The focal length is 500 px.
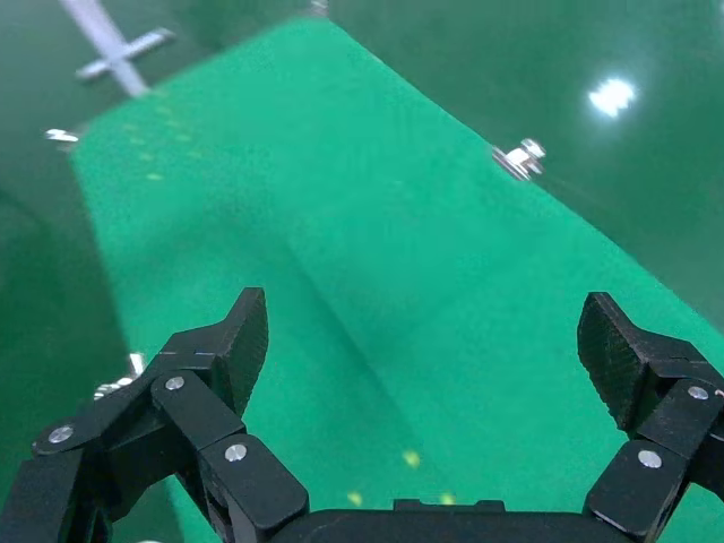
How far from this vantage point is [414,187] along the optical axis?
2.483 ft

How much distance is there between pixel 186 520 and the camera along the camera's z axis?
23.75 inches

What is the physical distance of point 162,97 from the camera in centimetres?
112.6

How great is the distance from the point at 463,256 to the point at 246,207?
0.389m

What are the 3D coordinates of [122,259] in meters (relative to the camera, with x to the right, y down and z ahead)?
(-0.404, -0.020, 0.863)

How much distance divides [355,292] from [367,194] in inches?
7.11

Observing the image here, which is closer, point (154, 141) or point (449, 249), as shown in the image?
point (449, 249)

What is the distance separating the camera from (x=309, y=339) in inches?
25.89

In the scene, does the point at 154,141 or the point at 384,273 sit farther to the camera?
the point at 154,141

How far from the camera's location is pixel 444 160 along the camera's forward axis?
2.526 ft

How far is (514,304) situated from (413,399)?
169 mm

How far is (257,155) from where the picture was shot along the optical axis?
0.916 m

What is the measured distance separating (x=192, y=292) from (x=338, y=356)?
0.912 ft

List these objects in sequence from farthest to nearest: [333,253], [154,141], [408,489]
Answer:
1. [154,141]
2. [333,253]
3. [408,489]

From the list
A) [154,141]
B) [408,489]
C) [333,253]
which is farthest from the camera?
[154,141]

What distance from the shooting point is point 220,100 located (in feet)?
3.464

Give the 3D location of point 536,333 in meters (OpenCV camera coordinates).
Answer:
(0.206, 0.073, 0.567)

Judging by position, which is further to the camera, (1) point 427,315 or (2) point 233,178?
(2) point 233,178

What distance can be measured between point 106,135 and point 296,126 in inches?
18.42

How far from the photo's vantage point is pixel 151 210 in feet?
2.996

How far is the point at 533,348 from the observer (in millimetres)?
558

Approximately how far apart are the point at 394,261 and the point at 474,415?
0.243m

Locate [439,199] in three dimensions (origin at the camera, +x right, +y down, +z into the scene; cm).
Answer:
(11.6, -10.6, 72.7)
